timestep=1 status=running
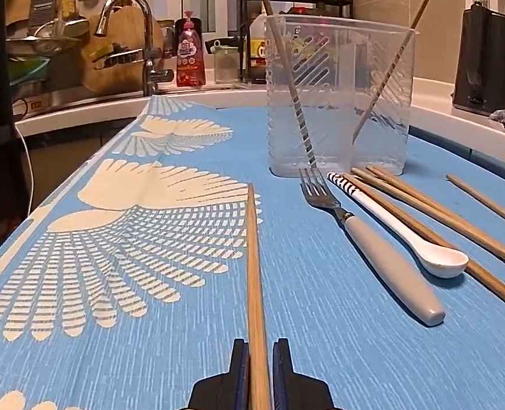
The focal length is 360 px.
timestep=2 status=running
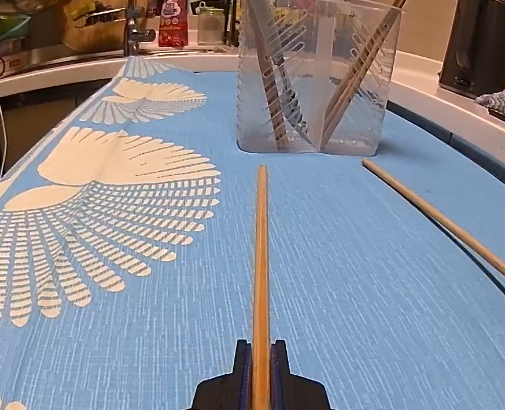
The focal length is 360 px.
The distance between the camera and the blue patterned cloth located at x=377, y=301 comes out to 6.1 inches.
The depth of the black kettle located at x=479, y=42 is 21.7 inches.
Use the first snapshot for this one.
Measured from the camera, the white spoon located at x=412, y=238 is 7.9 inches away.
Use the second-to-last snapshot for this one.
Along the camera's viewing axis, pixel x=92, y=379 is 4.4 inches out.
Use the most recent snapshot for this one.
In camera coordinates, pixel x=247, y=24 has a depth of 10.9 inches.
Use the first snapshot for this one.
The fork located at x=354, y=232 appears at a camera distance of 8.2 inches.
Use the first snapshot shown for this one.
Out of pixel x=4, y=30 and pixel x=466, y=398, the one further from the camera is pixel x=4, y=30.
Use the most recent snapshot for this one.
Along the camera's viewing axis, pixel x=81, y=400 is 4.0 inches out.
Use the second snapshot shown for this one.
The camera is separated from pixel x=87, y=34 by 40.5 inches.
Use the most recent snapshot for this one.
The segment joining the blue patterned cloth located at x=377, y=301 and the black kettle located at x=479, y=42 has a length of 26.6 inches.
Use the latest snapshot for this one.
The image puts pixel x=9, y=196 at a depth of 8.2 inches.
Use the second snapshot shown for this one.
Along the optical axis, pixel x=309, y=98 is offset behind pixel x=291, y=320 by 6.7 inches.
